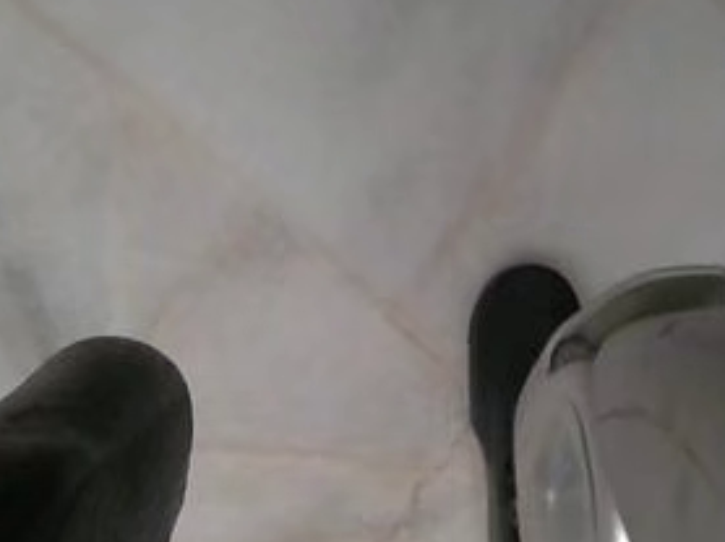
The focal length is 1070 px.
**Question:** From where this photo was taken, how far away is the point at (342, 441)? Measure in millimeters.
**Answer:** 605 millimeters

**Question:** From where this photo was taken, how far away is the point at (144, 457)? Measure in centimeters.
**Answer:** 8.8 centimeters

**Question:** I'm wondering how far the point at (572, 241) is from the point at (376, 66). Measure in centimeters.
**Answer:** 14.5 centimeters

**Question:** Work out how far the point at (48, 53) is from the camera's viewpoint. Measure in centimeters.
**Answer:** 62.1 centimeters

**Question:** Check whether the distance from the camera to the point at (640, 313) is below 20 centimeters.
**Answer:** No

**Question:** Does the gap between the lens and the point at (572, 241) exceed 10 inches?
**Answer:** Yes

